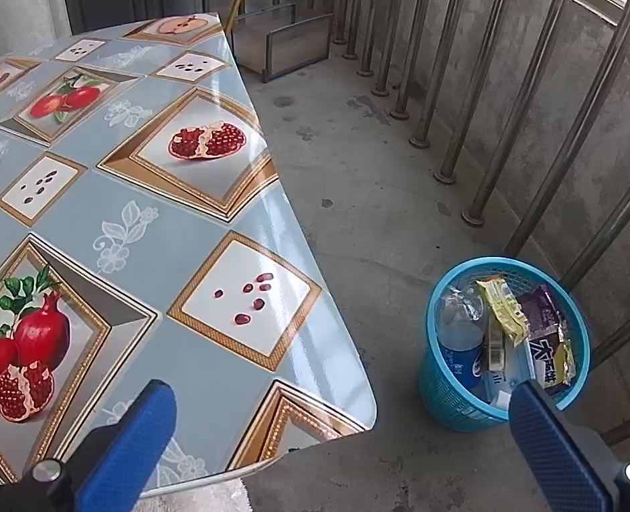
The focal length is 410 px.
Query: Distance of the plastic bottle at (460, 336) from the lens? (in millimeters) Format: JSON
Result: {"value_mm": 485}
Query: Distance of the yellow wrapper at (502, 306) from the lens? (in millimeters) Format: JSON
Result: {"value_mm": 492}
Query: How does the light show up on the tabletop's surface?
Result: It leaves pale, shiny reflections on the glossy surface.
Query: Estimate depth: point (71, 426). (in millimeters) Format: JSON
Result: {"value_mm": 167}
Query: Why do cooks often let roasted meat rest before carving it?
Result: Resting helps the meat hold on to more of its juices when it is cut.
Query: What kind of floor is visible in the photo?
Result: Bare grey concrete-like floor
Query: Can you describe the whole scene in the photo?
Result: A table with a fruit-patterned cover fills the left side, and a blue bin holding a plastic bottle and wrappers stands on the floor to the right. Metal bars run along a grey wall behind the bin, and two blue gripper fingers reach in from the bottom edge.
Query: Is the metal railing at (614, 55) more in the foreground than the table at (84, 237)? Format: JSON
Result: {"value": false}
